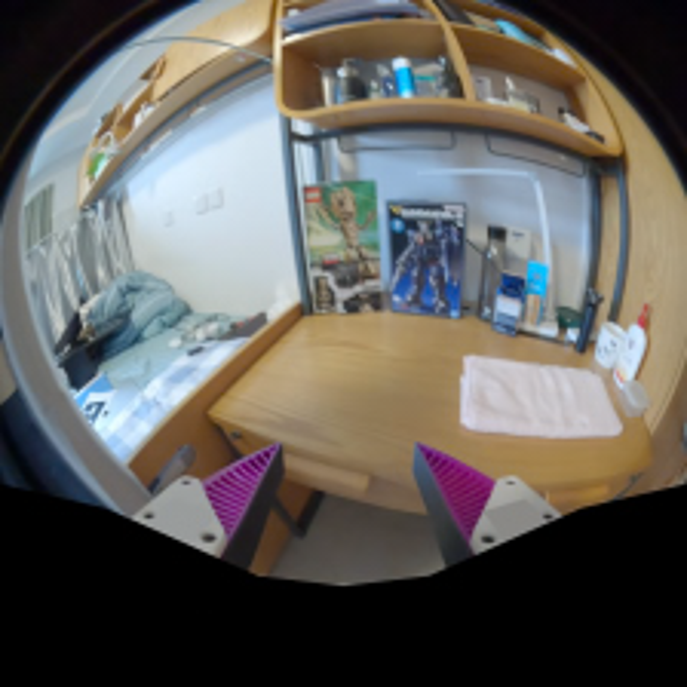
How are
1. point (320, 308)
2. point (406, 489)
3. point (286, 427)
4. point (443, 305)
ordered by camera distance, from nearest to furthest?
point (406, 489)
point (286, 427)
point (443, 305)
point (320, 308)

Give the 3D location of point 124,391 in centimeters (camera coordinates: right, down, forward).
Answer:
(-82.5, 18.2, 73.2)

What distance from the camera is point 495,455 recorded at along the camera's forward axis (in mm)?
318

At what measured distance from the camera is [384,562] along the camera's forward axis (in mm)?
759

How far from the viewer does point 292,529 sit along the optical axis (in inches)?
32.07

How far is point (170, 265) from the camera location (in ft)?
3.95

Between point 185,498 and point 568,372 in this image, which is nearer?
point 185,498

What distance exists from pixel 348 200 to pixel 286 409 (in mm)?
515

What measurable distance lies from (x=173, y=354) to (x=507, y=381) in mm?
1114

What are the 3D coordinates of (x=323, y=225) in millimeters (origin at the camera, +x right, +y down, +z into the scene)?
(-53, -304, 649)

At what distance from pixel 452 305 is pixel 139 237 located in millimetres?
1744

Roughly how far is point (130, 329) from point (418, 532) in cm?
167.5

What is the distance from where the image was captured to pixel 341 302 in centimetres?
73.7

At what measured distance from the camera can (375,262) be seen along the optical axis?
0.68 meters

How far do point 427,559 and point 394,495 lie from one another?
0.74 m

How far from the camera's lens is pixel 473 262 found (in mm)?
724

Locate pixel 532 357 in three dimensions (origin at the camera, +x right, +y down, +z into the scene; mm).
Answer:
(423, 33, 495)

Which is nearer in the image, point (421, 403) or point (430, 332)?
point (421, 403)

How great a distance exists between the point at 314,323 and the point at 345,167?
507mm

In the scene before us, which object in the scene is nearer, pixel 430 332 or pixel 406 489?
pixel 406 489

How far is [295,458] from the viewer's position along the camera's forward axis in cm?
39.3

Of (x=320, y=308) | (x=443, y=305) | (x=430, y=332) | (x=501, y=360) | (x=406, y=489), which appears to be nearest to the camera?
(x=406, y=489)

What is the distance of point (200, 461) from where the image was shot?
45.6 cm
